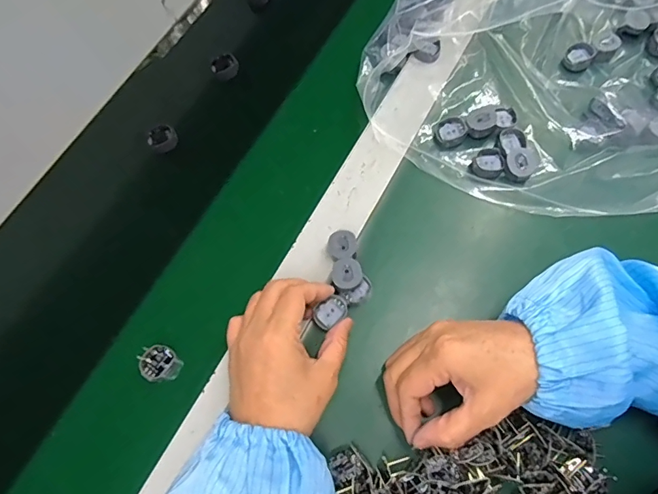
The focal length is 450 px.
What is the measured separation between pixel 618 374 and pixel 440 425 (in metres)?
0.117

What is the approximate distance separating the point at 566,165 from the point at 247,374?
1.138 feet

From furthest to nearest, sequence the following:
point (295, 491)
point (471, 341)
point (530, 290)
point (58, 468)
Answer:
point (58, 468) → point (530, 290) → point (471, 341) → point (295, 491)

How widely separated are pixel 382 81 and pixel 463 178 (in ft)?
0.461

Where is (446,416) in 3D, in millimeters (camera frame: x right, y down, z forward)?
(82, 118, 305)

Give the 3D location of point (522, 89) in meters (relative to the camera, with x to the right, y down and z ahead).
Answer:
(0.192, -0.156, 0.443)

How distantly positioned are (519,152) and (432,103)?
10.1 cm

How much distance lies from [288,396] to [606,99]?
1.302 feet

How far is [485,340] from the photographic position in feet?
0.964

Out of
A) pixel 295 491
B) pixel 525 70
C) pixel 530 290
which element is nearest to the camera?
pixel 295 491

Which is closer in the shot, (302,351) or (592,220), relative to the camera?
(302,351)

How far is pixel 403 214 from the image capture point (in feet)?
1.371

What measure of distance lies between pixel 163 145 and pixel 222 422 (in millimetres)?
288

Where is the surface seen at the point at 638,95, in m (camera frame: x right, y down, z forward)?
(0.309, -0.152, 0.442)

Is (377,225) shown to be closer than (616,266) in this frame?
No

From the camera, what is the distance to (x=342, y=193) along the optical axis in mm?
426

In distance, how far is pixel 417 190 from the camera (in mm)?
422

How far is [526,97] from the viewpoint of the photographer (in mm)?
438

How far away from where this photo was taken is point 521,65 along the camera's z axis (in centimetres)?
45.8

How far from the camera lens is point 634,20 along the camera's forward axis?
0.470m

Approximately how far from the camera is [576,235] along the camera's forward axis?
0.402 meters

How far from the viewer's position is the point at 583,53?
1.507ft
